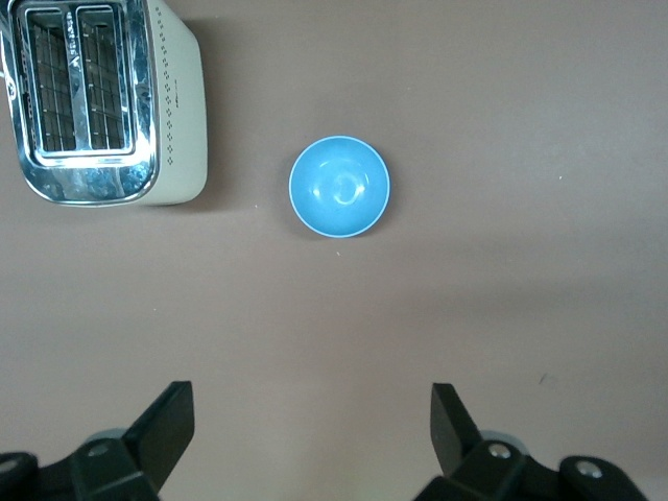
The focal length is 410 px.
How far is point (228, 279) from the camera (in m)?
0.615
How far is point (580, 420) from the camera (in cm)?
63.2
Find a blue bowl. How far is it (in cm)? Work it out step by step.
Location: (339, 177)
Endpoints: (339, 136), (339, 237)
Size in the image = 237 - 136 = 101 px
Actual size ~ 13.8 cm
Distance from the camera = focal length * actual size / size in the image = 410 * 13.8 / 101 = 56.0 cm
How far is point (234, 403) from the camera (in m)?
0.641
